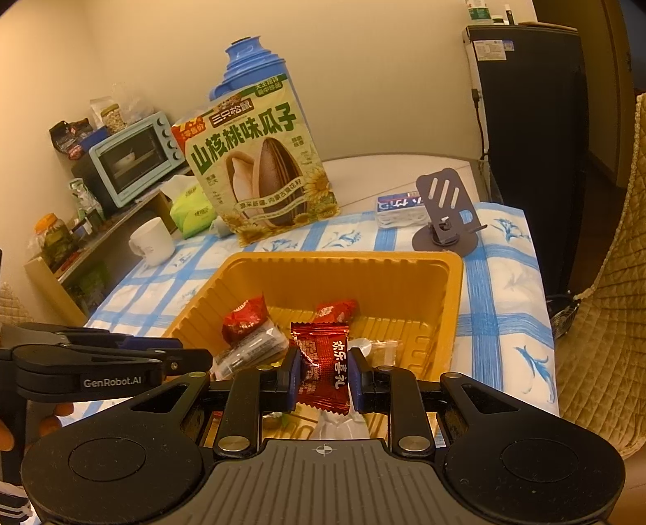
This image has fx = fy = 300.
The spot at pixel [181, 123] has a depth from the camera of 398 mm.
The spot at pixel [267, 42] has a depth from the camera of 915 mm.
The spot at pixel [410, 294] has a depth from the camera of 279 mm.
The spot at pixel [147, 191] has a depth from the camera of 1172 mm.
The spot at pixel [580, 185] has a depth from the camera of 577 mm.
